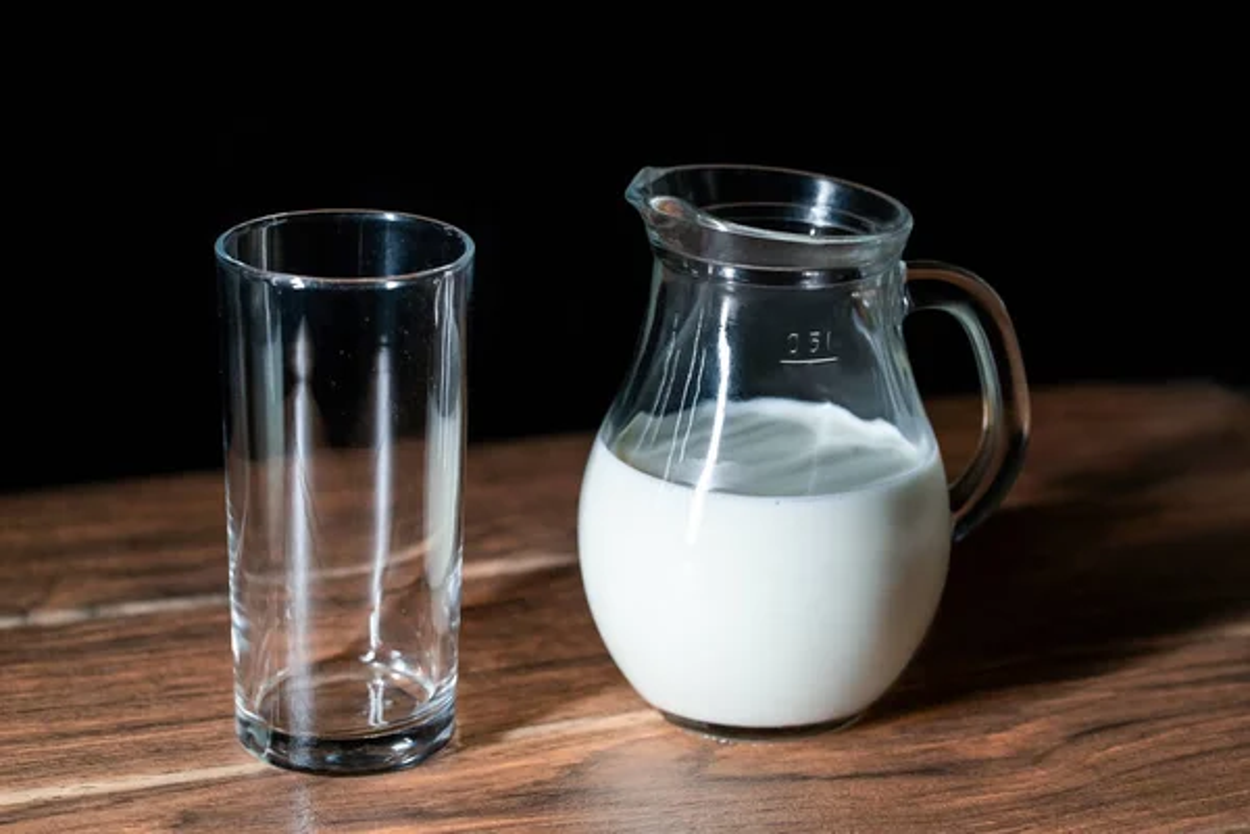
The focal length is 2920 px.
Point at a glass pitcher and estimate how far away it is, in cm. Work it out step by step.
Position in the image: (782, 451)
Endpoints: (748, 730), (819, 176)
Size in the image = sqrt((819 - 748)^2 + (730 - 176)^2) = 559 px
True size ≈ 14.6 cm
Depth = focal length * true size / size in the image = 2920 * 14.6 / 559 = 76.3 cm
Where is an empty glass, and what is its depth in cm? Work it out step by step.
Position in the image: (342, 482)
Endpoints: (342, 211), (346, 770)
Size in the image = sqrt((346 - 342)^2 + (770 - 211)^2) = 559 px
True size ≈ 14.5 cm
Depth = focal length * true size / size in the image = 2920 * 14.5 / 559 = 75.7 cm
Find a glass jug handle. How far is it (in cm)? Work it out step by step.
Position in the image: (994, 384)
Endpoints: (961, 267), (996, 507)
Size in the image = sqrt((996 - 961)^2 + (507 - 267)^2) = 243 px
True size ≈ 6.7 cm
Depth = focal length * true size / size in the image = 2920 * 6.7 / 243 = 80.5 cm
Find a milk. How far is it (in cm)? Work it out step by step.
Position in the image: (763, 557)
Endpoints: (584, 566), (946, 553)
Size in the image = sqrt((946 - 584)^2 + (566 - 553)^2) = 362 px
True size ≈ 9.5 cm
Depth = focal length * true size / size in the image = 2920 * 9.5 / 362 = 76.6 cm
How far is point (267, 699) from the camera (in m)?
0.764
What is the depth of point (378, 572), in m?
0.766
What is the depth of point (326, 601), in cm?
76.4
